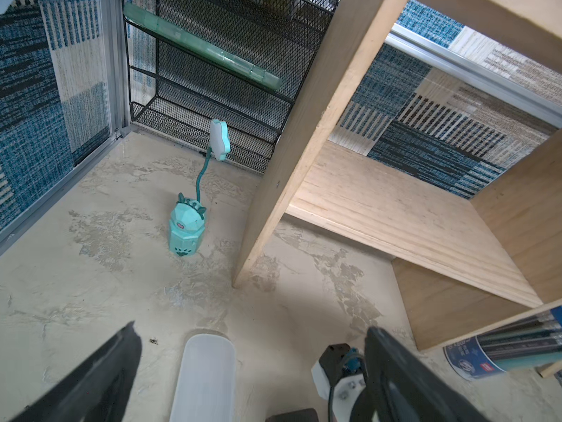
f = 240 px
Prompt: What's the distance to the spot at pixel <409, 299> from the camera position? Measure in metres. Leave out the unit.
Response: 0.557

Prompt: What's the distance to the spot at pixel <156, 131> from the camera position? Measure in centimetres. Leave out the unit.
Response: 60.0

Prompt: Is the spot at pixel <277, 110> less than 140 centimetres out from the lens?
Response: yep

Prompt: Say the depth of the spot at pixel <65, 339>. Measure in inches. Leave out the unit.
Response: 10.8

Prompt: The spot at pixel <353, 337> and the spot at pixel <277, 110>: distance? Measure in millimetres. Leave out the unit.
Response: 473

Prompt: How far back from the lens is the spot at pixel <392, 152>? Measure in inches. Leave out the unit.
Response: 25.1

